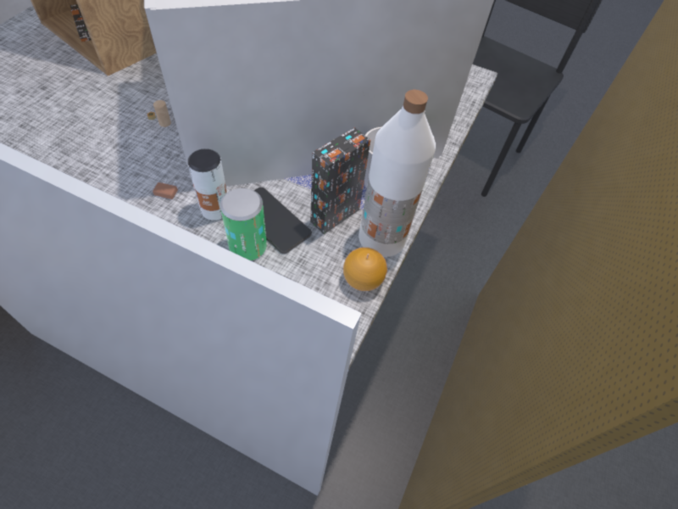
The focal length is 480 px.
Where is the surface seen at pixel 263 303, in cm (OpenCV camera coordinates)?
(-8.7, 5.6, 54.5)

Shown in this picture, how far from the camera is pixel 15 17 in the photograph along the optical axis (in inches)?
46.71

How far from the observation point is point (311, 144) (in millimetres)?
890

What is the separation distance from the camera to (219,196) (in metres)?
0.827

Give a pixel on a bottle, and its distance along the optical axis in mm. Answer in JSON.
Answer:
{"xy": [397, 176], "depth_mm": 688}

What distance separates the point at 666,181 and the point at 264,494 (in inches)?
54.36

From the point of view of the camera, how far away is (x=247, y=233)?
2.508ft

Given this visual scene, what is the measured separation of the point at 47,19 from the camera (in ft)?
3.832

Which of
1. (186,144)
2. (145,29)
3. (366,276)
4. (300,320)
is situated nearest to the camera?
(300,320)

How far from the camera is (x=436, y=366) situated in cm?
173.9

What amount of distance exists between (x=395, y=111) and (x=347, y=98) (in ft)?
0.338

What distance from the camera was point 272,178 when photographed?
93.9cm

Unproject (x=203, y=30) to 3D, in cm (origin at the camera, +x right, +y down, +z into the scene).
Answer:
(-18.8, -31.2, 66.4)

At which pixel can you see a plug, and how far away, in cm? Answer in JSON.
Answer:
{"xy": [165, 190], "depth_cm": 89.1}

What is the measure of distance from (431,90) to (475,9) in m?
0.149

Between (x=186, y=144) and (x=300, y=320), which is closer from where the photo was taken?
(x=300, y=320)

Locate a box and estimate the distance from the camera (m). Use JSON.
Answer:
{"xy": [338, 179], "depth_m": 0.777}

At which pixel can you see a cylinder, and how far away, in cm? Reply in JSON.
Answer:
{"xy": [162, 113], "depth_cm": 97.5}

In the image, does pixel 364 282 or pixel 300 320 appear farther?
pixel 364 282

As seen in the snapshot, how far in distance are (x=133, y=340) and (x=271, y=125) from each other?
0.548m

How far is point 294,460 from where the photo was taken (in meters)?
1.200
